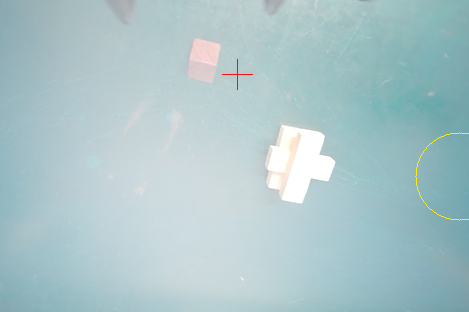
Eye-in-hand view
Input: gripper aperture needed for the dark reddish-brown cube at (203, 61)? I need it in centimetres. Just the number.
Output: 3.0
